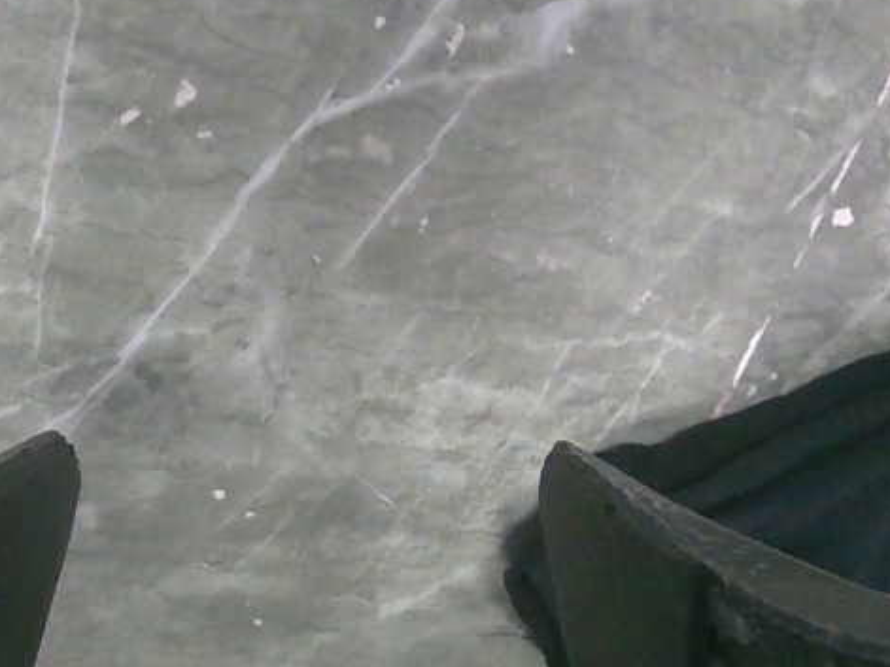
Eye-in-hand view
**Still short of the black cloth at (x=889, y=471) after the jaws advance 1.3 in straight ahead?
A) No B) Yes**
B

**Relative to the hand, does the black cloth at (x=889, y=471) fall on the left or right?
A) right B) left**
A

